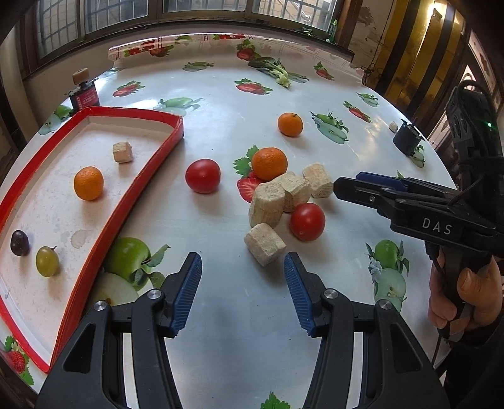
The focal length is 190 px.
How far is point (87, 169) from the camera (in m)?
0.144
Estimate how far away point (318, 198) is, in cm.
19.9
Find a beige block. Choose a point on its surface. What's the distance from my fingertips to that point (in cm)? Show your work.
Where the fingertips would meet: at (242, 257), depth ≈ 13.1 cm
Beige block: at (265, 244), depth ≈ 13.8 cm
Forward = object depth - fingertip depth = 13.8 - 13.1 = 0.7 cm
Right of the fingertips ≈ 1.7 cm
Down from the fingertips ≈ -0.7 cm
Total distance = √(forward² + right² + down²) = √(0.7² + 1.7² + (-0.7)²) = 2.0 cm
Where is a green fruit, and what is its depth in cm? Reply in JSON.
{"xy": [386, 250], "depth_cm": 17.3}
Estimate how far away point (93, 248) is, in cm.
10.8
